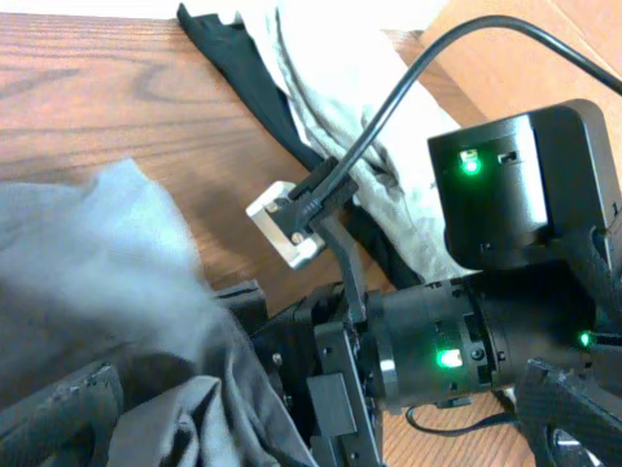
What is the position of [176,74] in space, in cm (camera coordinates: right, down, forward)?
(-12.0, -14.2, 38.0)

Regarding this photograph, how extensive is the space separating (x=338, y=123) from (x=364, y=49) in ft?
0.55

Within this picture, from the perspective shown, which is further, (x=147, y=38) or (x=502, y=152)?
(x=147, y=38)

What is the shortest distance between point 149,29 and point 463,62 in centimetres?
53.9

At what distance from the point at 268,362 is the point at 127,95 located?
10.01 inches

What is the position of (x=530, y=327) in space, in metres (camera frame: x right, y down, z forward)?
(0.092, 0.039, 0.173)

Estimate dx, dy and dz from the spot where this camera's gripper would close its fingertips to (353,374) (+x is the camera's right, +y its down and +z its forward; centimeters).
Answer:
(1.5, 2.1, 6.9)

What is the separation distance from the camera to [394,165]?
362 mm

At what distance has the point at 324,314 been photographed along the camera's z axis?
19.3 centimetres

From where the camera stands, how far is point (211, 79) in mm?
400

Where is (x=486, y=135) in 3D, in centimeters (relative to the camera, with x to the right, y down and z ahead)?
(6.6, -3.7, 15.6)

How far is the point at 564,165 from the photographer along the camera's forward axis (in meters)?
0.15

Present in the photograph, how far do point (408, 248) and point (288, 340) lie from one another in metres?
0.20

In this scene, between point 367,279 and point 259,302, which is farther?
point 367,279

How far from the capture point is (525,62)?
2.165 ft

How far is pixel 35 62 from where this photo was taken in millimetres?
311

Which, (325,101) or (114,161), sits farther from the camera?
(325,101)

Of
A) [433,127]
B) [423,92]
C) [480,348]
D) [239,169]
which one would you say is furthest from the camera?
[423,92]

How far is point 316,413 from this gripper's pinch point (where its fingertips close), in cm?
8.3

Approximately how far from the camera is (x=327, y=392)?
0.546 feet

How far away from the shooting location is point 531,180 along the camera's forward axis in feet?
0.51

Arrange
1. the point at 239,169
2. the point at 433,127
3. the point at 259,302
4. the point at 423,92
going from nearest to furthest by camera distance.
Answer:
the point at 259,302 < the point at 239,169 < the point at 433,127 < the point at 423,92

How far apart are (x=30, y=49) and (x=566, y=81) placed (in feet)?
2.25

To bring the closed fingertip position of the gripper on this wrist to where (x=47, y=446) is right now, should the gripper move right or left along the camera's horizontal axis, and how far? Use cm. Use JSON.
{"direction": "left", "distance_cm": 4.7}

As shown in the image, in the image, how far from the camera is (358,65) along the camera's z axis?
0.47m

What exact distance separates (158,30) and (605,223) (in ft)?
1.32

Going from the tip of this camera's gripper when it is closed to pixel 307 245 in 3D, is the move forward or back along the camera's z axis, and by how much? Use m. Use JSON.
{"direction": "forward", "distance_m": 0.099}
